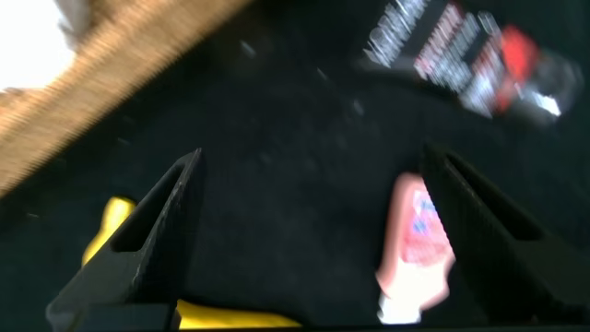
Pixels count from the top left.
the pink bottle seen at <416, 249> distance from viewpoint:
0.211 m
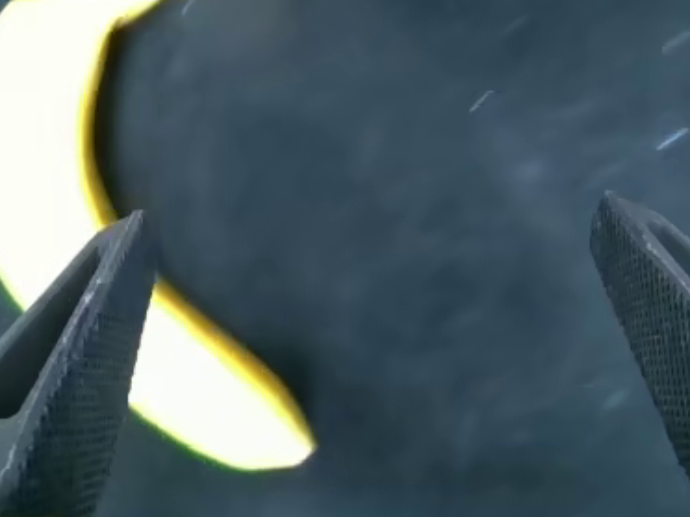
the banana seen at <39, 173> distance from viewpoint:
0.171 m
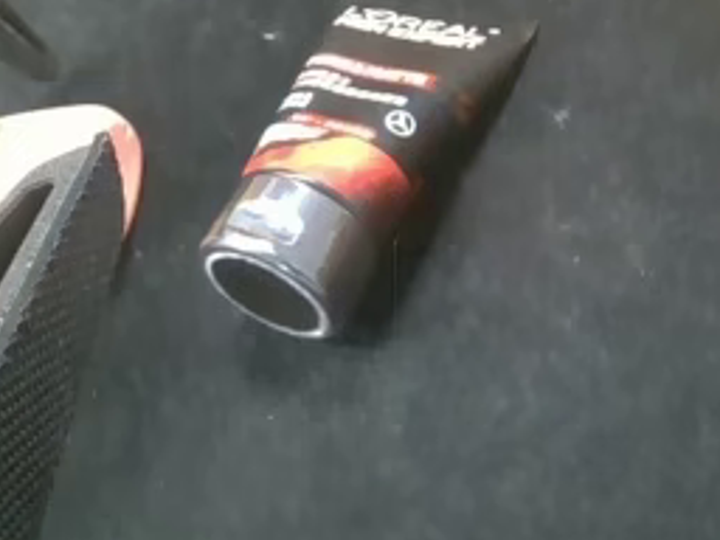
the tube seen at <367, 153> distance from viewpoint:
0.269 m
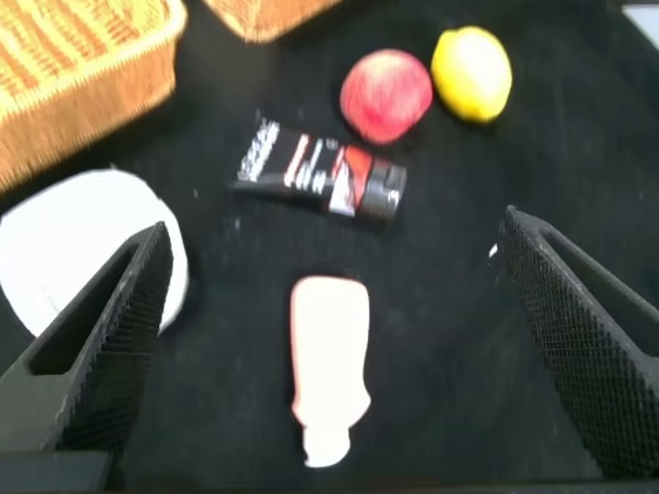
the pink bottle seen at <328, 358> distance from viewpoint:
0.281 m
